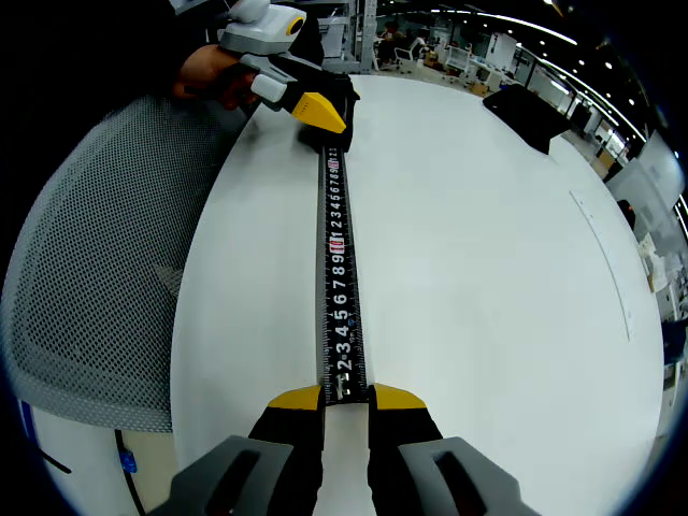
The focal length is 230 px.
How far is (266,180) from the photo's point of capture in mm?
204

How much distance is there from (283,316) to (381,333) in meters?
0.065

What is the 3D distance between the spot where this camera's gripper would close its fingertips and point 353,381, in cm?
1.5

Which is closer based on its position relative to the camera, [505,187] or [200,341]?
[200,341]

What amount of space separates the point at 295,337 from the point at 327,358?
3.3cm

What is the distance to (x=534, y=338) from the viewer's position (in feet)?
0.451

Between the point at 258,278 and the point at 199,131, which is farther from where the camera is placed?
the point at 199,131

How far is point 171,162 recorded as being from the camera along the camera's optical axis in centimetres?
18.7

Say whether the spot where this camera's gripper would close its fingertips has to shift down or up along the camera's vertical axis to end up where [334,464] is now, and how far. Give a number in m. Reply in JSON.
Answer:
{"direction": "down", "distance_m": 0.056}

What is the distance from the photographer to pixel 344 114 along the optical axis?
0.197 metres

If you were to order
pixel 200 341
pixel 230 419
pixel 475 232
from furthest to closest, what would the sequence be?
pixel 475 232 > pixel 200 341 > pixel 230 419

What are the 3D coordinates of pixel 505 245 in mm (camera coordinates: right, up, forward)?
(151, 26, 176)

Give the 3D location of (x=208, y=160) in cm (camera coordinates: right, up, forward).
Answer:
(-18.4, 15.1, 23.6)

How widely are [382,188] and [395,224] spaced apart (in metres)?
0.043

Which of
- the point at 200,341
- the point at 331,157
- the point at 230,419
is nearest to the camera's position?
the point at 230,419

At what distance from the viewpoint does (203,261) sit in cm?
16.3

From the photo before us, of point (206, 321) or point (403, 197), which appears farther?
point (403, 197)

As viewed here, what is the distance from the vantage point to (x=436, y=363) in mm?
133

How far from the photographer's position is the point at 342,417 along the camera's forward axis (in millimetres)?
118

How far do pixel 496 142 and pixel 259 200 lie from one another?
14.30 inches

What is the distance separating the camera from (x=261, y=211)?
0.185 m

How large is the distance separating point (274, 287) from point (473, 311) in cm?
14.6

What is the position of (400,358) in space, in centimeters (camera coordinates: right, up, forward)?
(3.4, -5.4, 13.6)

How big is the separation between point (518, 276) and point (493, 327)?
0.197 ft

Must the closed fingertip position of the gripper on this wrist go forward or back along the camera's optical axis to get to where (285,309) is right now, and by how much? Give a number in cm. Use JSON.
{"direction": "forward", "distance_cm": 2.3}

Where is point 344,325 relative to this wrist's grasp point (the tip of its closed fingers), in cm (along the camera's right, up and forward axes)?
(-0.5, 3.2, 0.5)

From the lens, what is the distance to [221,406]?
116mm
